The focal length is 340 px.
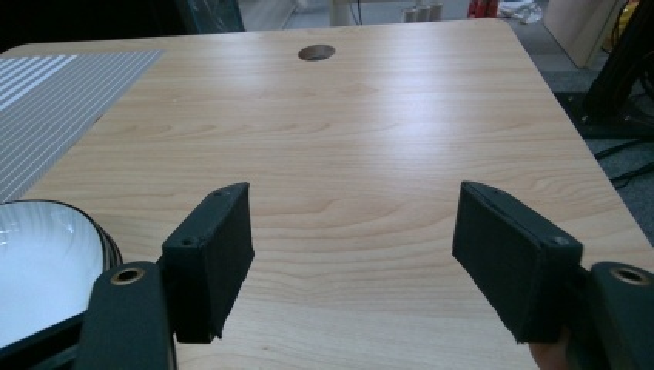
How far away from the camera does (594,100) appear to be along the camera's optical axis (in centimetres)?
130.5

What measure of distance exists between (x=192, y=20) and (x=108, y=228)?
140.9cm

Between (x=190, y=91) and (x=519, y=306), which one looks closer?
(x=519, y=306)

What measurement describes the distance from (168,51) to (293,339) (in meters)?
0.474

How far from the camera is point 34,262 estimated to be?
213 millimetres

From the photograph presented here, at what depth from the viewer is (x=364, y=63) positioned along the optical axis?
0.404m

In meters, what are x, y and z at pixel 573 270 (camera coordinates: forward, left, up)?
(0.064, -0.047, -0.017)

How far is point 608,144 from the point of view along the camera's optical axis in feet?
4.153

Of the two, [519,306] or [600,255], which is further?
[600,255]

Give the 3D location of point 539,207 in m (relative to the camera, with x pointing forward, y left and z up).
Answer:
(0.232, -0.148, -0.016)

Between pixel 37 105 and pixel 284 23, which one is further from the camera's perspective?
pixel 284 23

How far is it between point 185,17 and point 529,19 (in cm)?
195.8

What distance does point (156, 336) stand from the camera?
0.051 m

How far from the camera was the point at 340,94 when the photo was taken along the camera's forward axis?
1.181 feet

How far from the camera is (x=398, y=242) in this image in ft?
0.737

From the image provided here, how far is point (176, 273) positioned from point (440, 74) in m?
0.364

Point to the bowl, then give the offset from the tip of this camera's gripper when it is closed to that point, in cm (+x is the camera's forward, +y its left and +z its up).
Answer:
[37,262], offset (10.0, 19.3, -4.3)

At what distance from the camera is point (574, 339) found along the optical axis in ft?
0.206
